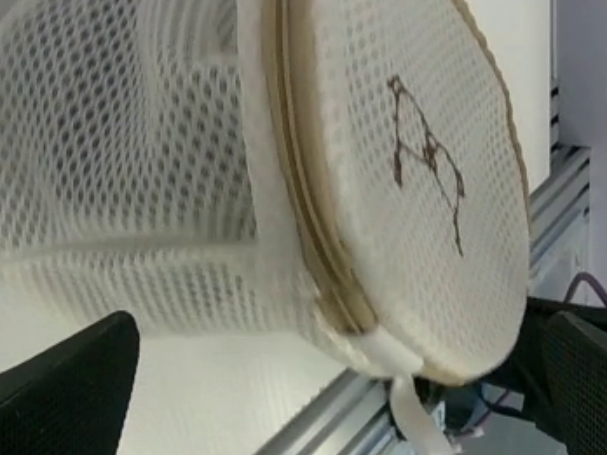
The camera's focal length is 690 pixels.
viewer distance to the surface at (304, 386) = 40.8 centimetres
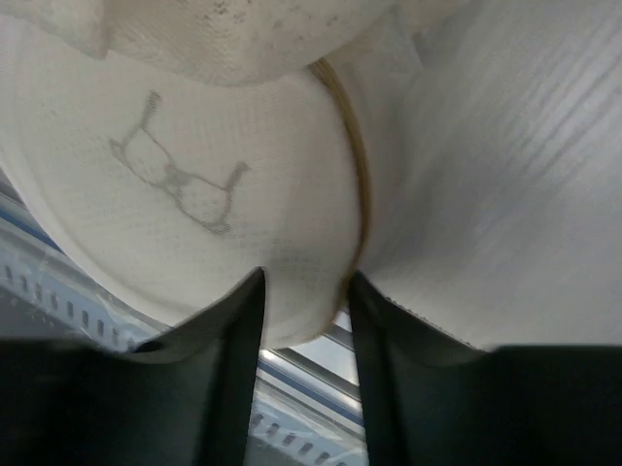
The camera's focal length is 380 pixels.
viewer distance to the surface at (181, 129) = 13.5 centimetres
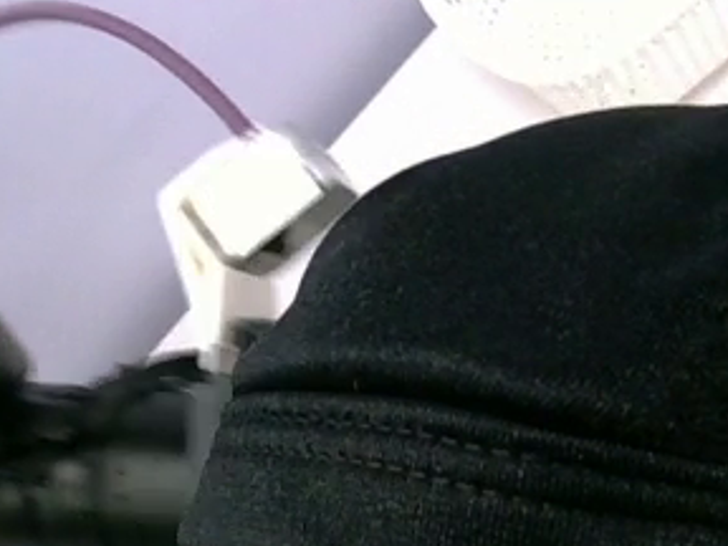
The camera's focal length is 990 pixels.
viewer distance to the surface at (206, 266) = 29.8 centimetres
